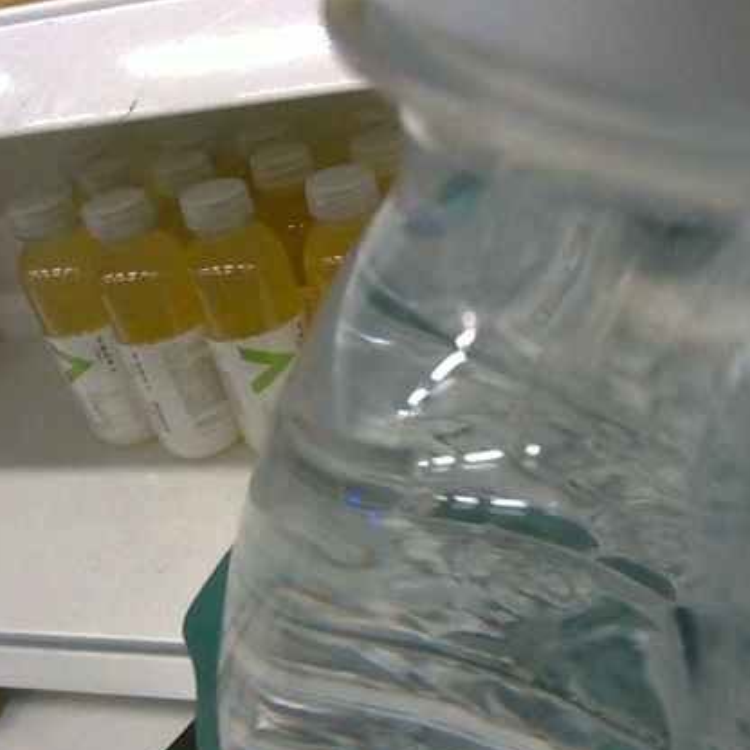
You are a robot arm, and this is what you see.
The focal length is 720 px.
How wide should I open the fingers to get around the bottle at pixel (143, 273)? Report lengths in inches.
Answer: 2.3 inches
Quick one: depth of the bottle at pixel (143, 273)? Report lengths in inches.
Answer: 17.4 inches
